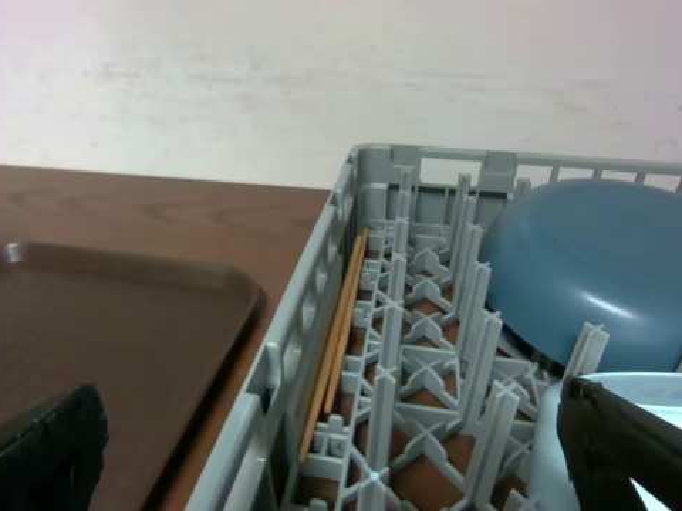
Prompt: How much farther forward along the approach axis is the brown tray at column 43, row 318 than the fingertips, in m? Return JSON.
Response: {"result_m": 0.254}

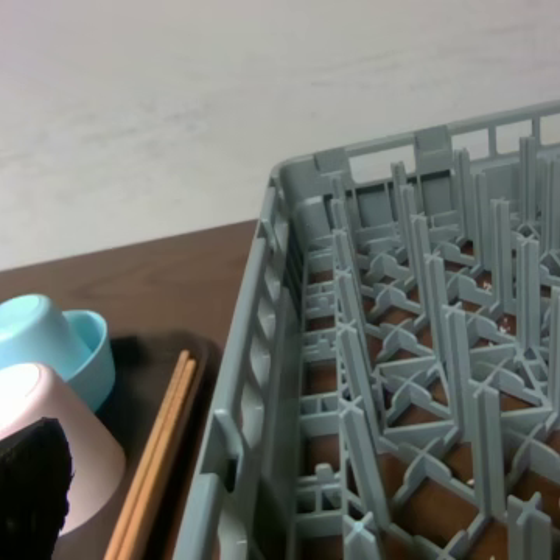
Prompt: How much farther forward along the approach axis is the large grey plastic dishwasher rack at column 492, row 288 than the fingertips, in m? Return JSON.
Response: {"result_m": 0.270}

